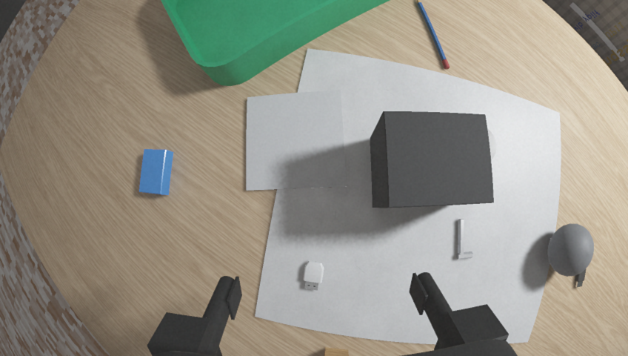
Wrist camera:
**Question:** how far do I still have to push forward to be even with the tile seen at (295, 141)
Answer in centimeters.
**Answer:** The tile seen at (295, 141) is 19.5 cm ahead.

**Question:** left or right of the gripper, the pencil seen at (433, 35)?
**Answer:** Right, no doubt.

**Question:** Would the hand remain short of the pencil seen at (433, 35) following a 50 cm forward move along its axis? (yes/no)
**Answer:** No.

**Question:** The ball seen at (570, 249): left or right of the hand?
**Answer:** Right.

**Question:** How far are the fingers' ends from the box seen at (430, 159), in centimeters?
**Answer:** I'd put it at 13.1 cm.

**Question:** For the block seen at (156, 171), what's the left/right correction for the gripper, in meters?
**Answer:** 0.195 m to the left.

